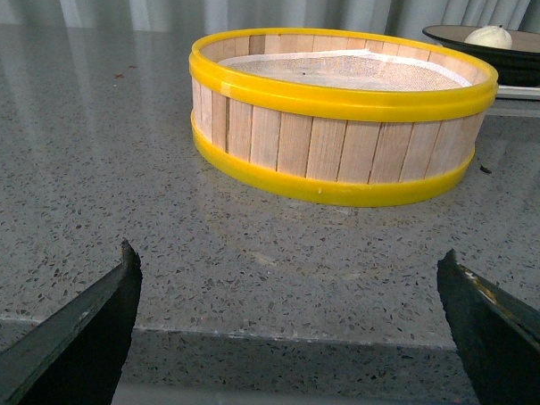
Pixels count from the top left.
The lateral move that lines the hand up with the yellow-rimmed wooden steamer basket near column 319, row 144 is 2.7 centimetres to the right.
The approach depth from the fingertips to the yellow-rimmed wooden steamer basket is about 10.6 centimetres.
